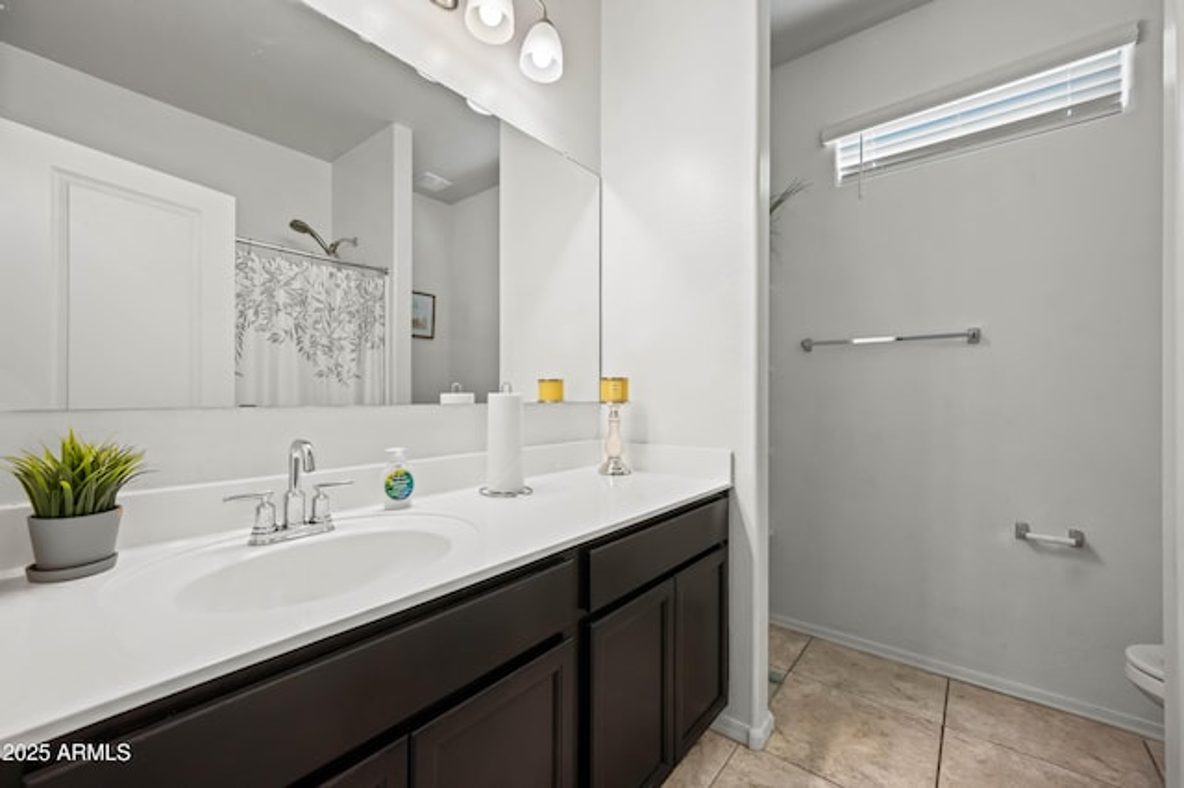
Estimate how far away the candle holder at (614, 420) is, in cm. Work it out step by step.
Edges: (614, 376), (614, 475)
Actual size ≈ 35.1 cm
Size in pixels = 475 - 376 = 99 px
Focal length ≈ 500 px
Depth = focal length * actual size / size in pixels = 500 * 35.1 / 99 = 177.3 cm
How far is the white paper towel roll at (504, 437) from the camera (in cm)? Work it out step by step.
Edges: (504, 391), (504, 495)
Actual size ≈ 28.9 cm
Size in pixels = 495 - 391 = 104 px
Depth = focal length * actual size / size in pixels = 500 * 28.9 / 104 = 138.9 cm
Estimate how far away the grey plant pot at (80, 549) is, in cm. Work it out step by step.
Edges: (29, 538), (118, 538)
Actual size ≈ 13.4 cm
Size in pixels = 118 - 29 = 89 px
Depth = focal length * actual size / size in pixels = 500 * 13.4 / 89 = 75.3 cm
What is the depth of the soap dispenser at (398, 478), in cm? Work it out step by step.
Edges: (398, 447), (397, 509)
Actual size ≈ 15.2 cm
Size in pixels = sqrt((398 - 397)^2 + (509 - 447)^2) = 62 px
Depth = focal length * actual size / size in pixels = 500 * 15.2 / 62 = 122.6 cm
